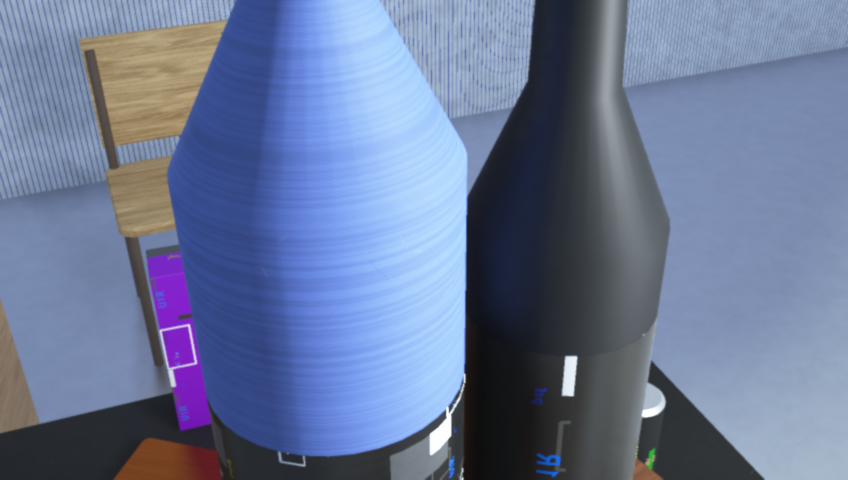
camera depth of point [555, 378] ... 0.316 m
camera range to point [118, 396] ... 2.428 m
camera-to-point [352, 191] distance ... 0.225 m
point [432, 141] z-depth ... 0.241 m
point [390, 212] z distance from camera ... 0.229 m
